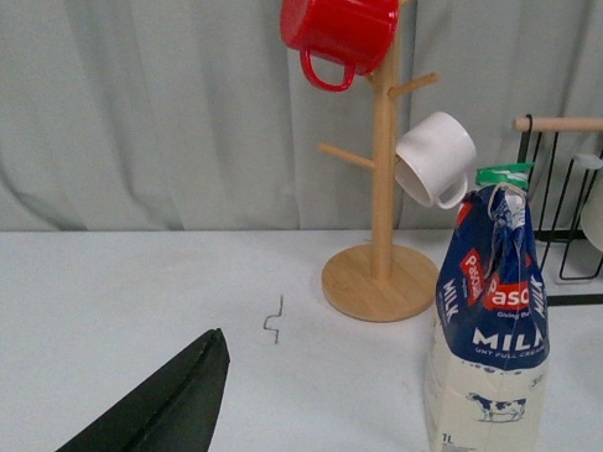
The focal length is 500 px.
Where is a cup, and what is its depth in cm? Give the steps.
Pixel: (437, 151)
Edge pixels: (407, 192), (466, 133)
Size in the image = √((466 − 407)² + (192 − 133)²) = 83 px
Actual size ≈ 8.1 cm
Depth = focal length × actual size / size in the image = 500 × 8.1 / 83 = 48.8 cm
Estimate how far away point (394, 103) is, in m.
0.413
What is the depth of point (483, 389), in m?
0.299
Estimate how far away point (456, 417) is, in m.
0.321
